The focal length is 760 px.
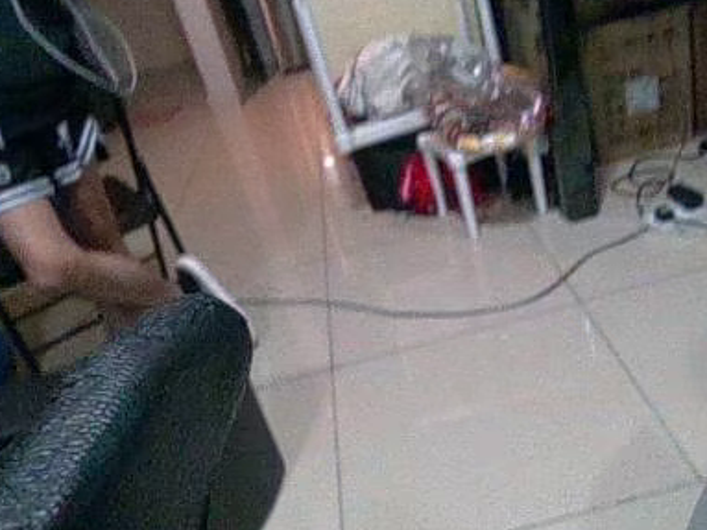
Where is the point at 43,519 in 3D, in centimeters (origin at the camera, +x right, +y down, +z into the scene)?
(-2.4, 2.0, 6.0)

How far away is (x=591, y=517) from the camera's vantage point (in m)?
1.065

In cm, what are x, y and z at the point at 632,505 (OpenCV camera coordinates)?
(40.8, 35.1, 106.1)

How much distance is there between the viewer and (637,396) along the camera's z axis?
1246 mm

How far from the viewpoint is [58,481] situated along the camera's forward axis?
63 millimetres

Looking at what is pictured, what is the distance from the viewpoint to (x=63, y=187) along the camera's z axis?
1.398m

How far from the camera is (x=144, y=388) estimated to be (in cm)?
7.4

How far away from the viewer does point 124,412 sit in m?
0.071

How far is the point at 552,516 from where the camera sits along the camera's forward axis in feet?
3.576

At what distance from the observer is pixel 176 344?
0.269 ft

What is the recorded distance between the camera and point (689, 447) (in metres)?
1.116
